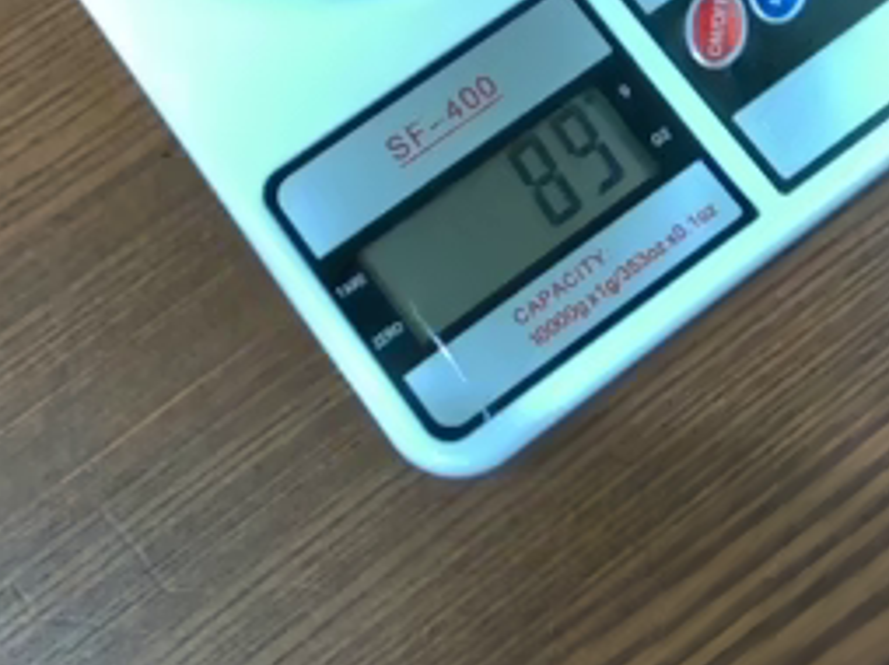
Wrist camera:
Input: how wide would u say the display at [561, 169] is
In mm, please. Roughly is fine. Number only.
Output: 20
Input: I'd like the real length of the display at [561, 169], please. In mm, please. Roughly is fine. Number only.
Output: 50
